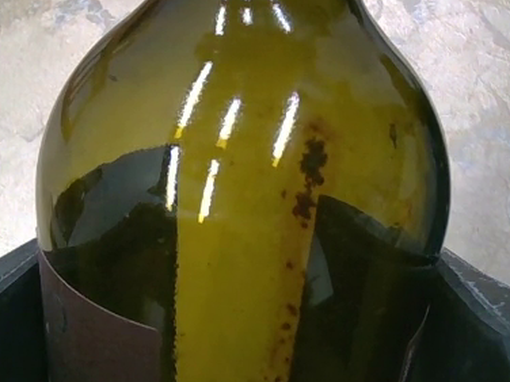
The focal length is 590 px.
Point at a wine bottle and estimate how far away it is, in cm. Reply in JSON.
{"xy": [243, 167], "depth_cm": 7.9}
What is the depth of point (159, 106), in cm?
8.2
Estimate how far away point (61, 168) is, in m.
0.090
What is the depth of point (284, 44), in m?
0.083
